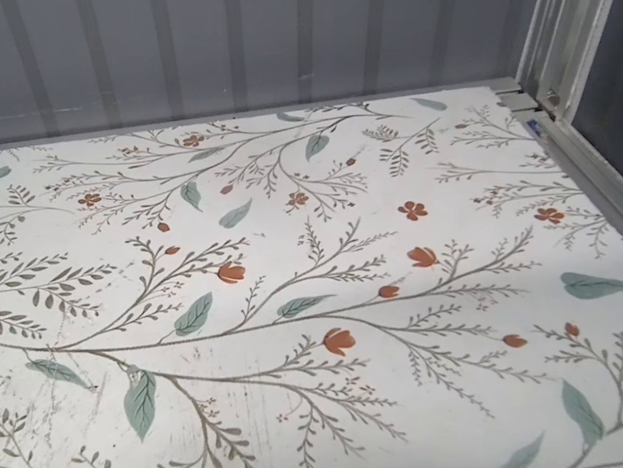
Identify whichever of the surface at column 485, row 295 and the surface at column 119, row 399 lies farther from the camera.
The surface at column 485, row 295 is deeper.

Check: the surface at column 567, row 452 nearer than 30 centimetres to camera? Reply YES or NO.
YES.

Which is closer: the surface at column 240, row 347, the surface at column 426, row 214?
The surface at column 240, row 347, by the look of it.

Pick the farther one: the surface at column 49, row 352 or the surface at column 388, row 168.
That's the surface at column 388, row 168.

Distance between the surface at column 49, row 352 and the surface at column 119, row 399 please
My estimate is 5.2 centimetres.

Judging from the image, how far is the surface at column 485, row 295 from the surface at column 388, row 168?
The distance is about 11.8 centimetres.

